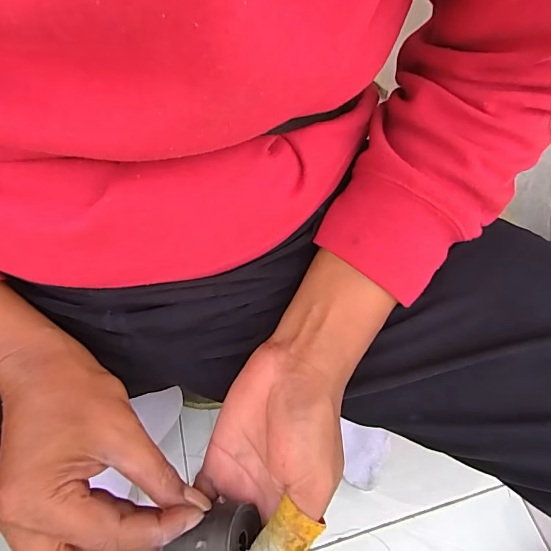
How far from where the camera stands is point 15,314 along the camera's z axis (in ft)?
0.927

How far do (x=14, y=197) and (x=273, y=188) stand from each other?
135 mm

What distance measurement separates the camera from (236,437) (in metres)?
0.297

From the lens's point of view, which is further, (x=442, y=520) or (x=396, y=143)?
(x=442, y=520)

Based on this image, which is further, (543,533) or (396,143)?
(543,533)

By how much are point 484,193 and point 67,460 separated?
297mm

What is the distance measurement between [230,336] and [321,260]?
9.0cm

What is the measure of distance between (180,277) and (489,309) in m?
0.207

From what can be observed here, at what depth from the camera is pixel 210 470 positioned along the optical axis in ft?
0.988

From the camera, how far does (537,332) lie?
0.918 ft

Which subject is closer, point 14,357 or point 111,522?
point 111,522

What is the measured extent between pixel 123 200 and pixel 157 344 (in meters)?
0.132

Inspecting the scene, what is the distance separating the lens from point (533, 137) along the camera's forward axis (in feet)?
0.897

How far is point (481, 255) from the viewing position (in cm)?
30.2

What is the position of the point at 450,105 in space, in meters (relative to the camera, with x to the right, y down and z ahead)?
(0.112, -0.108, 0.272)

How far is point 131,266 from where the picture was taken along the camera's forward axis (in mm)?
255

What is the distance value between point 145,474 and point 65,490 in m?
0.045

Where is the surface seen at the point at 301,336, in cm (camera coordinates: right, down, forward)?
(1.9, 4.1, 29.2)

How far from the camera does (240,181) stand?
0.241 meters

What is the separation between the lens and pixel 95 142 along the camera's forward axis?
7.43 inches

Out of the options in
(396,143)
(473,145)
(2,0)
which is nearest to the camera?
(2,0)

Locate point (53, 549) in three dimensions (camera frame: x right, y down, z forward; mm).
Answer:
(-118, 147, 241)

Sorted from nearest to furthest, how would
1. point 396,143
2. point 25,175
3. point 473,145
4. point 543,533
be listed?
1. point 25,175
2. point 473,145
3. point 396,143
4. point 543,533
